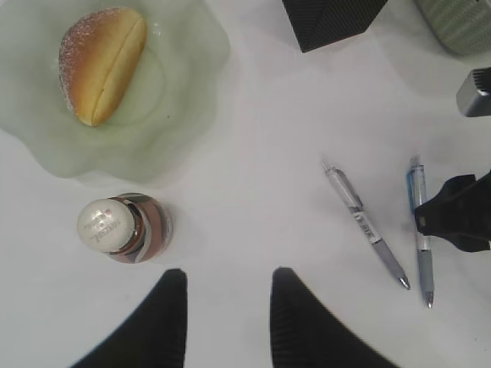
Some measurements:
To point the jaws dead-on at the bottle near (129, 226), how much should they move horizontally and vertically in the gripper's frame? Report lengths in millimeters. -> It's 59 millimeters to the left and 39 millimeters down.
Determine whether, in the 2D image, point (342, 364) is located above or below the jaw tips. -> Point (342, 364) appears below the jaw tips in the 2D image.
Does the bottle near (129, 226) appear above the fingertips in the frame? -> Yes.
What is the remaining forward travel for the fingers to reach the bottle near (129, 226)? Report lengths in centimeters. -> Estimated 12.7 centimeters.
